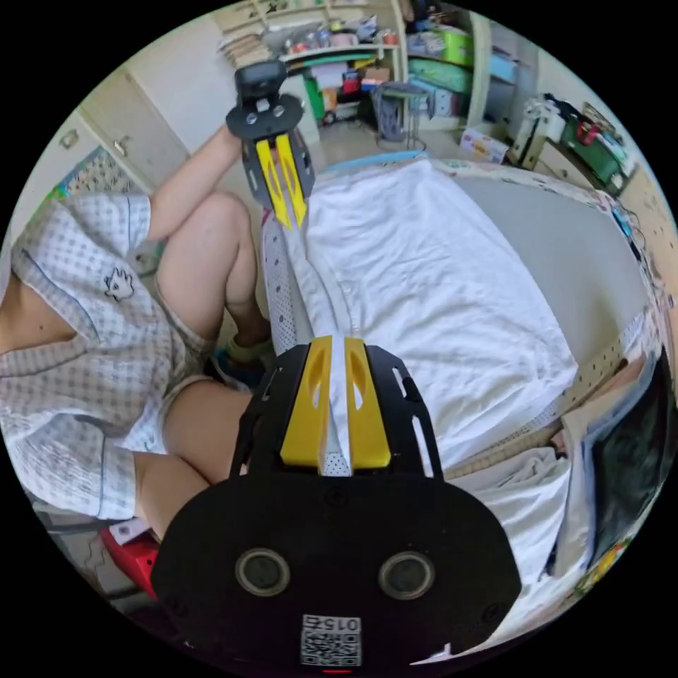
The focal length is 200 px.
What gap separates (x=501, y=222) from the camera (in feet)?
1.196
